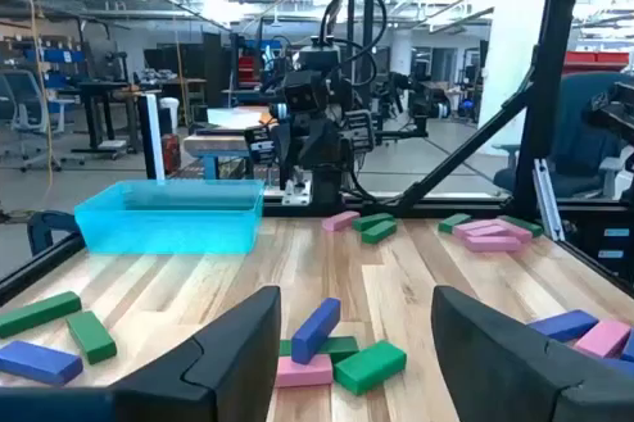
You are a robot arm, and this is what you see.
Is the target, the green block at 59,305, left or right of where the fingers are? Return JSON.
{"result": "left"}

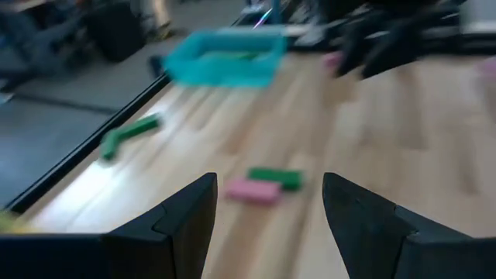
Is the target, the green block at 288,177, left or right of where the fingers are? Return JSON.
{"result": "right"}

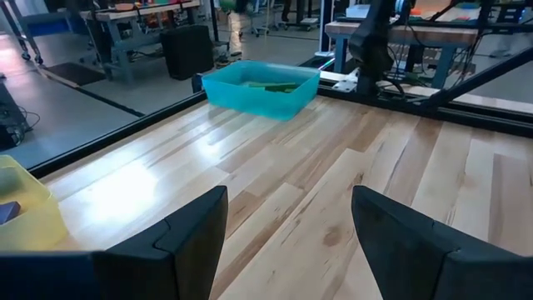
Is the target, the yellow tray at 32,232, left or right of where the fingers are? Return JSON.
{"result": "left"}

